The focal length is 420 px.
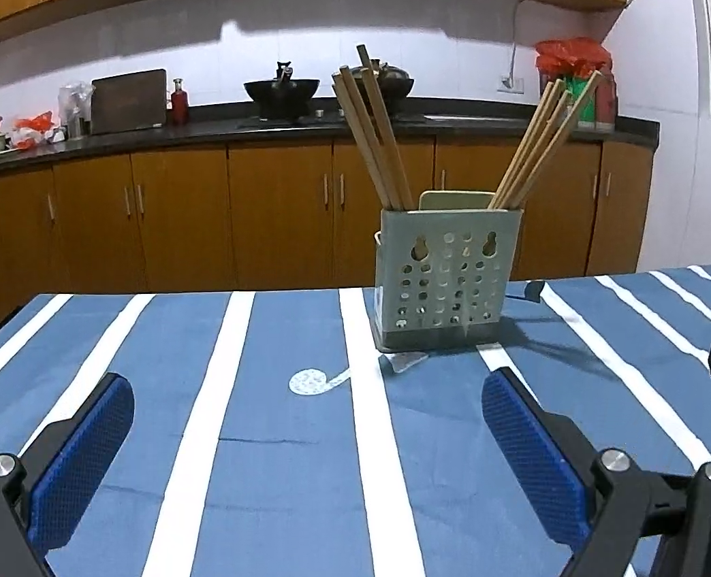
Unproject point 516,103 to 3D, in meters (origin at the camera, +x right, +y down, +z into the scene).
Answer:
(0.891, -0.963, 1.986)

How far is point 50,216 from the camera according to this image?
139.8 centimetres

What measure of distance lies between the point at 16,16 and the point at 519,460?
7.726 ft

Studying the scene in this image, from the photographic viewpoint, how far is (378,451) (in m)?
0.29

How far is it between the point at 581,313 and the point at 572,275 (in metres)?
1.52

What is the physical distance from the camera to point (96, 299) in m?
0.48

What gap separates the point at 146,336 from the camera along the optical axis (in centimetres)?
41.3

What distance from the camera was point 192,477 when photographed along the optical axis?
0.844 ft

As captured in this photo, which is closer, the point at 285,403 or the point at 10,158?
the point at 285,403

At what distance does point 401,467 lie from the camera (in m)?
0.28

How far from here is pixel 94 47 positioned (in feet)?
5.23

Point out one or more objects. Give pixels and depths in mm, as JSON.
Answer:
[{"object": "pale green perforated utensil holder", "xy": [448, 276], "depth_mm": 385}, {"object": "blue striped table", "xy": [283, 465], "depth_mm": 278}]

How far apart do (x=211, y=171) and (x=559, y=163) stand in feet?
4.59

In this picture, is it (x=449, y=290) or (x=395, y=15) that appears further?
(x=395, y=15)

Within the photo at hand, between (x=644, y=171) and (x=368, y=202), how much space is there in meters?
1.38

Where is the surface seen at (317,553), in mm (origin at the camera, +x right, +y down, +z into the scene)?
(-18, 158, 213)

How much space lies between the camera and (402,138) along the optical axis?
57.56 inches

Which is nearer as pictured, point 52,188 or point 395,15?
point 52,188
